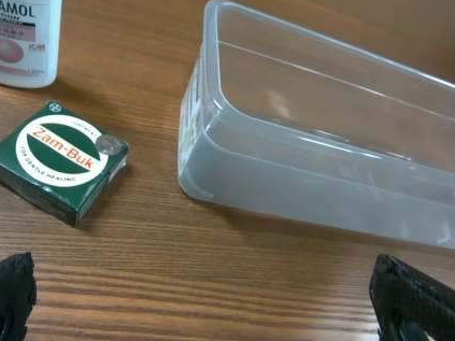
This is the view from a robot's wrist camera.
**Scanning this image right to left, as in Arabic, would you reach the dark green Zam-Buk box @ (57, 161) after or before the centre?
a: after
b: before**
a: after

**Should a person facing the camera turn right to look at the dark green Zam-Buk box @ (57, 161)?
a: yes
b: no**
a: yes

